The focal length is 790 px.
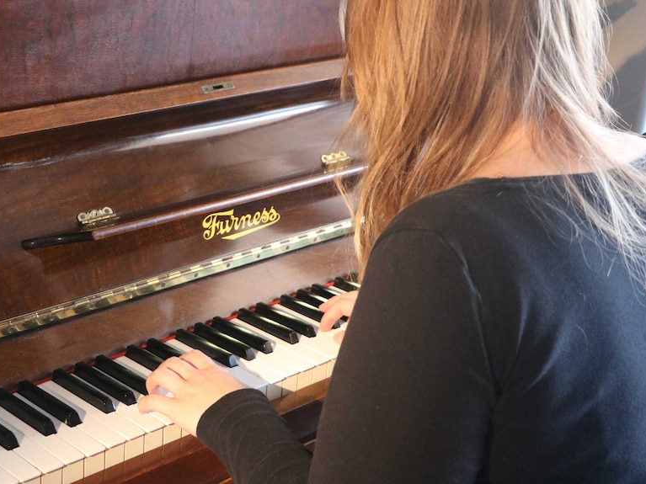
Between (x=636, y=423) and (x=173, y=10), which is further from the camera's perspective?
(x=173, y=10)

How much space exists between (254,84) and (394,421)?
0.97 metres

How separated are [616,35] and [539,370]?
72.7 inches

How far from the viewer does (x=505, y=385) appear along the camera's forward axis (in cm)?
76

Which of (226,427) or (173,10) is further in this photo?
(173,10)

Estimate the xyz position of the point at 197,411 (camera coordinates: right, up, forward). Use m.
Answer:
(-0.17, -0.22, 1.05)

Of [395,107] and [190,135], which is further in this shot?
[190,135]

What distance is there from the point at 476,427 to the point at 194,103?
0.93m

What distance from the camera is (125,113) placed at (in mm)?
1386

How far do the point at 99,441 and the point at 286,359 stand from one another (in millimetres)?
394

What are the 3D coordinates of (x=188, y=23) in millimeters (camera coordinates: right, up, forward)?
(-250, 404, 1471)

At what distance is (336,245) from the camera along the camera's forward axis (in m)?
1.82

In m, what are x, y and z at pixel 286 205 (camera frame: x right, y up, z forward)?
(-0.08, 0.08, 1.71)

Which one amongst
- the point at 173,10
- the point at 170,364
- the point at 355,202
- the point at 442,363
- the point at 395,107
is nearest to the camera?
the point at 442,363

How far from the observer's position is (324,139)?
178cm

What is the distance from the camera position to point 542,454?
0.81 metres

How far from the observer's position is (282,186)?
5.31ft

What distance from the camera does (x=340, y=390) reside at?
799mm

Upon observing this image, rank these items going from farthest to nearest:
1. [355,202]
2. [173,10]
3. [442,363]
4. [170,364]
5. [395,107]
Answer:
[355,202], [173,10], [170,364], [395,107], [442,363]

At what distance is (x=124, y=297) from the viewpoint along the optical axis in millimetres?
1456

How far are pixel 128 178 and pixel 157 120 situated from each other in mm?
126

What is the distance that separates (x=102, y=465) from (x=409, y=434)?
0.61m

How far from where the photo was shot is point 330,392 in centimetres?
82
